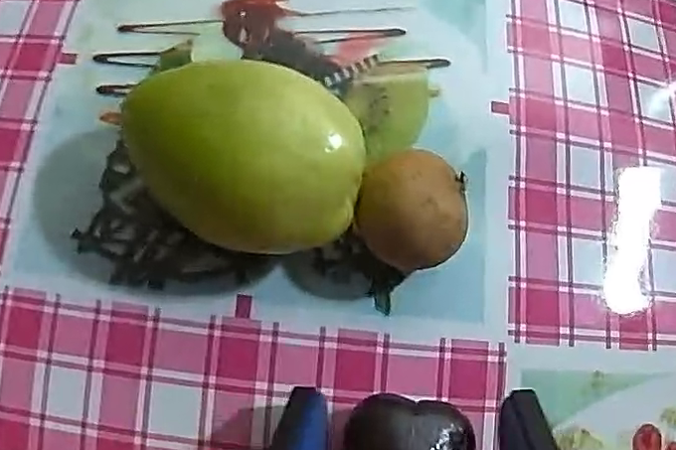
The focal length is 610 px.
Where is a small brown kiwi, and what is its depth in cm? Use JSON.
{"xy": [410, 219], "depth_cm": 12.5}
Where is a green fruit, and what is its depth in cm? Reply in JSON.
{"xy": [245, 151], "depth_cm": 10.9}
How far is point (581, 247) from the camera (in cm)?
15.5
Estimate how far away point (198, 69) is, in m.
0.11
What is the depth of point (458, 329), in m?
0.14
